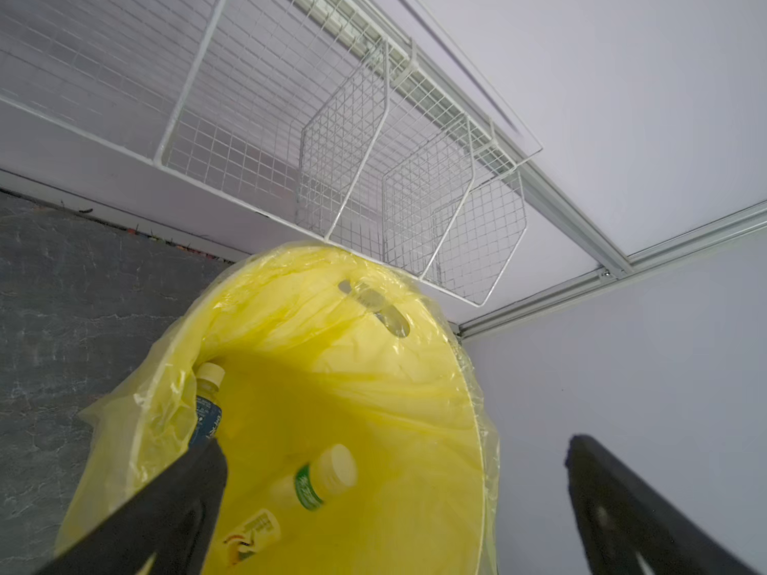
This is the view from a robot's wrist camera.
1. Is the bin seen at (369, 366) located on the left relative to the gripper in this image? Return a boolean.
true
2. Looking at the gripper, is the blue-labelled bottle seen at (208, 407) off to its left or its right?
Left, I think.
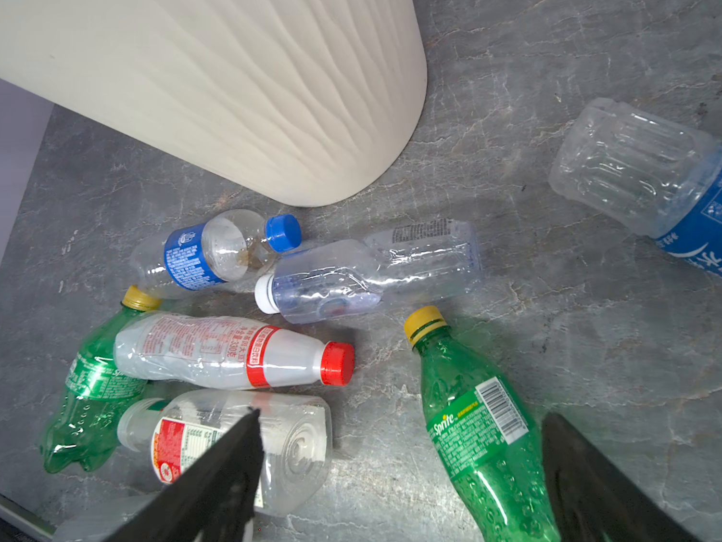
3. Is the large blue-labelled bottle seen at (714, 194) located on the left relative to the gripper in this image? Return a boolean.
false
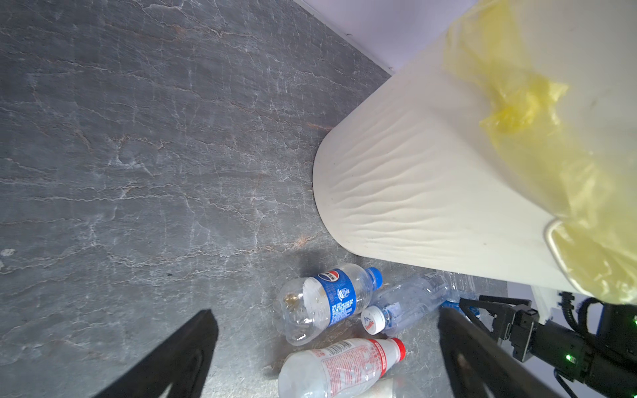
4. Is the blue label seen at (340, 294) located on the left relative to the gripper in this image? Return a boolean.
false
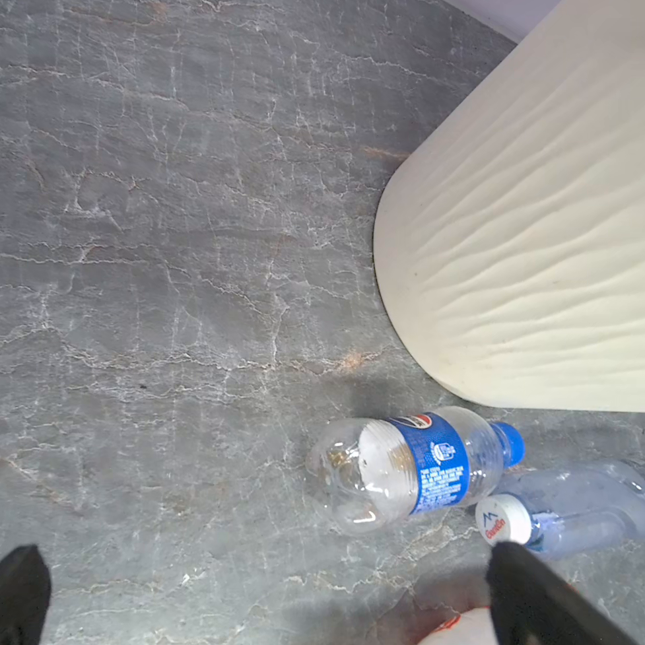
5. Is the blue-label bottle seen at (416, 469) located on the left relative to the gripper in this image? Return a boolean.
false
